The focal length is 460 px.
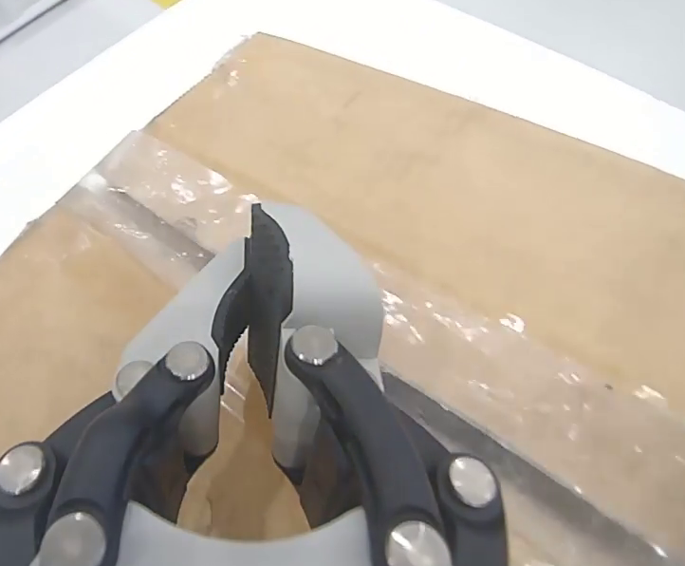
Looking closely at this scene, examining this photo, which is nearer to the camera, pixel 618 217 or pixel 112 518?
pixel 112 518

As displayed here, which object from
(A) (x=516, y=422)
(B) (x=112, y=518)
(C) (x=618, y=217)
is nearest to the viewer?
(B) (x=112, y=518)

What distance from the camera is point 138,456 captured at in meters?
0.07

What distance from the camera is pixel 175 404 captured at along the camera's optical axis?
77mm

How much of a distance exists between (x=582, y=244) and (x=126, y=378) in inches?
5.71

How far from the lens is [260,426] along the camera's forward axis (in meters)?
0.14

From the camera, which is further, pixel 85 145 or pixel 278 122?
pixel 85 145

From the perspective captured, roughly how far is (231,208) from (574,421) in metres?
0.13

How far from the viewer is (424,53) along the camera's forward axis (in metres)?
0.44

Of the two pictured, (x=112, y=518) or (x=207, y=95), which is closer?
(x=112, y=518)

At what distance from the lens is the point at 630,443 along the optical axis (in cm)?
13.2

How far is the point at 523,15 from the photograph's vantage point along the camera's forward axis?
1322 mm

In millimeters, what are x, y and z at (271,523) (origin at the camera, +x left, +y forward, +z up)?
(20, 130, -67)

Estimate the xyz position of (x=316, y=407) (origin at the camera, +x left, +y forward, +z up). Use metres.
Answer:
(0.006, 0.086, -0.023)

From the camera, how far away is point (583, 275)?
0.511 ft

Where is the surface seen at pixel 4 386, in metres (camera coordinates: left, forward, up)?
(0.121, 0.146, -0.039)

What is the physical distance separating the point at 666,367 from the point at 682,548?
4.6 centimetres

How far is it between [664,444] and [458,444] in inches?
2.05

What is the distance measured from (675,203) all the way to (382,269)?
3.99 inches

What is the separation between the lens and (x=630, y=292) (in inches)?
6.01

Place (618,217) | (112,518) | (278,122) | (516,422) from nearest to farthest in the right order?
1. (112,518)
2. (516,422)
3. (618,217)
4. (278,122)

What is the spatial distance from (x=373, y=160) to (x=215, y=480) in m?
0.13

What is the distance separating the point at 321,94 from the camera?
199 mm
